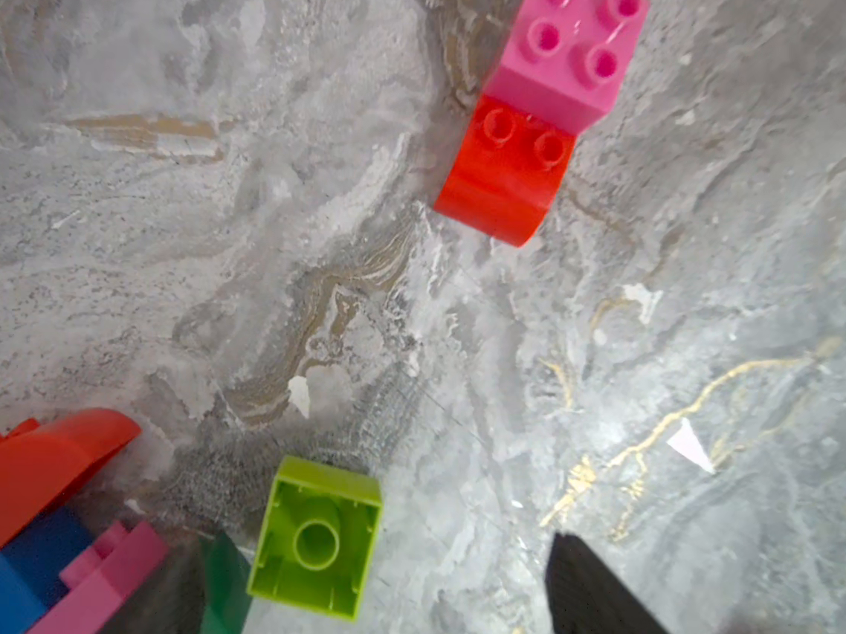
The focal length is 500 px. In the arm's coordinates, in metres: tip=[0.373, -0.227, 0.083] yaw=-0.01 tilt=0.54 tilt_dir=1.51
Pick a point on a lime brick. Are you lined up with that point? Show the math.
Lime brick: at (314, 537)
Spot straight below the gripper: (371, 457)
Gap right in the picture ≈ -0.017 m
Gap up in the picture ≈ -0.017 m
Picture right, in the arm's axes = (cos(yaw), sin(yaw)) = (cos(-0.01), sin(-0.01)) = (1.000, -0.010)
Picture up, in the arm's axes = (-sin(yaw), cos(yaw)) = (0.010, 1.000)
Move = gap right × picture right + gap up × picture up = -0.017 × (1.000, -0.010) + (-0.017) × (0.010, 1.000) = (-0.017, -0.017) m
Target = tip + move = (0.373, -0.227) + (-0.017, -0.017) = (0.356, -0.244) m
Length of the move = √((-0.017)² + (-0.017)²) = 0.024 m
Lined up (within 0.02 m)? 0.024 ≥ 0.02, so no
